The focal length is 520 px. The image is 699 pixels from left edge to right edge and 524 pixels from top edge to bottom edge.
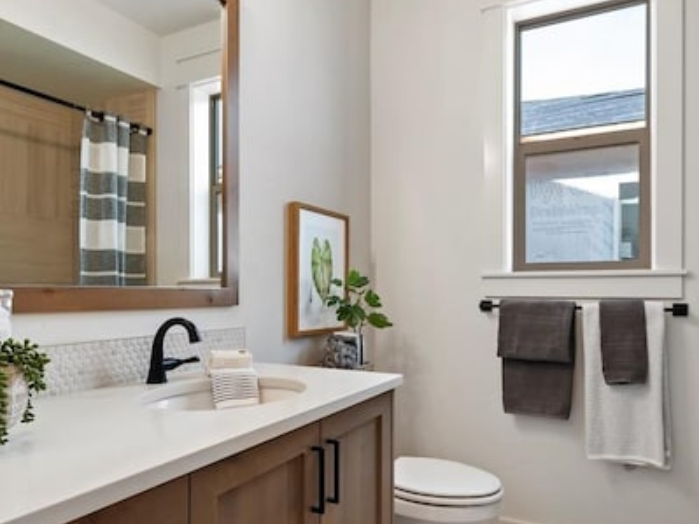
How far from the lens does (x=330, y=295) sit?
7.06 ft

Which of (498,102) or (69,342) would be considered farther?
(498,102)

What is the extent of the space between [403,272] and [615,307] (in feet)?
3.02

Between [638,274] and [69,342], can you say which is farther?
[638,274]

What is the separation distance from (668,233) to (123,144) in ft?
6.14

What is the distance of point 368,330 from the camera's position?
2.48 m

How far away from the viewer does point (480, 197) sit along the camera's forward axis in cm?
229

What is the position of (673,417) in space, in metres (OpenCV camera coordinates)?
(1.22, 0.59, 1.89)

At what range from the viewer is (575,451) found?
204 cm

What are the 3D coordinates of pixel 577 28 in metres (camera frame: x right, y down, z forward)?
(0.99, -1.00, 2.27)

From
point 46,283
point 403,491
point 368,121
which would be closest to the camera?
point 46,283

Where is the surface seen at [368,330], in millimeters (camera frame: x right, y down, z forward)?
(96, 333, 2477)

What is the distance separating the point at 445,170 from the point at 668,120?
88cm

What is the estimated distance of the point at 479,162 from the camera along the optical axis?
7.56 feet

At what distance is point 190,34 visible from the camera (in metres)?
1.57

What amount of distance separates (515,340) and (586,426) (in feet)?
1.39

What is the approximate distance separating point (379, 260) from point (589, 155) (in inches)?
40.6

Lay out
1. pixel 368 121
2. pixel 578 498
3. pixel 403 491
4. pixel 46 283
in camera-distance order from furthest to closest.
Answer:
pixel 368 121, pixel 578 498, pixel 403 491, pixel 46 283

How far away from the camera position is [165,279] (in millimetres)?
1454

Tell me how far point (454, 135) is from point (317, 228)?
80 cm

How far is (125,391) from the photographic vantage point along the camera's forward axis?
1.20m

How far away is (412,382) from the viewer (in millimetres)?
2391

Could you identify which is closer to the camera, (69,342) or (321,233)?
(69,342)
